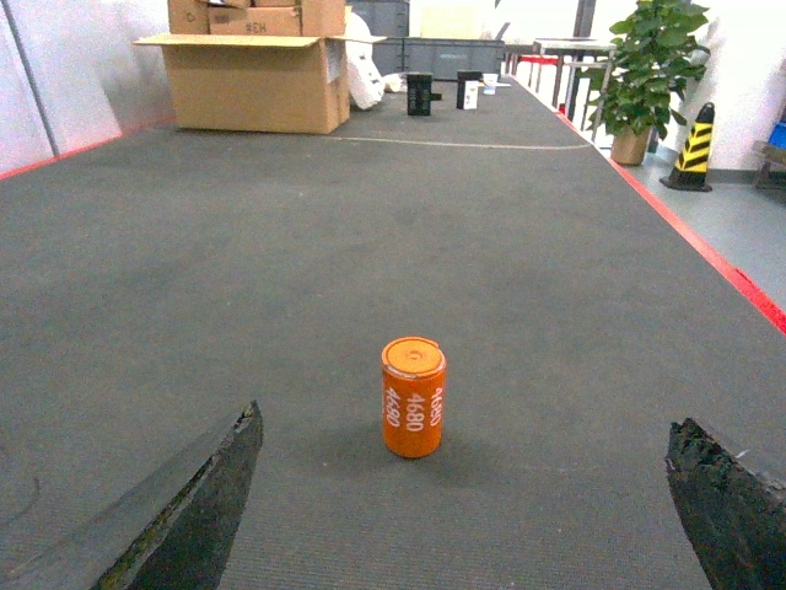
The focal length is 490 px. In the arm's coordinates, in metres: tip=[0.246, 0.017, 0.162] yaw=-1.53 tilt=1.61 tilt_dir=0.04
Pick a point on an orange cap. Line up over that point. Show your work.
Orange cap: at (413, 397)
Where the gripper would land: below the picture
Error right in the picture ≈ -0.005 m
Error up in the picture ≈ 0.188 m
Picture right, in the arm's axes = (cos(yaw), sin(yaw)) = (cos(-1.53), sin(-1.53)) = (0.041, -0.999)
Picture up, in the arm's axes = (-sin(yaw), cos(yaw)) = (0.999, 0.041)
Move = error right × picture right + error up × picture up = -0.005 × (0.041, -0.999) + 0.188 × (0.999, 0.041) = (0.188, 0.013) m
Target = tip + move = (0.246, 0.017) + (0.188, 0.013) = (0.434, 0.030) m
Distance to move = √(0.188² + 0.013²) = 0.188 m
Lined up already (within 0.02 m)? 0.188 ≥ 0.02, so no
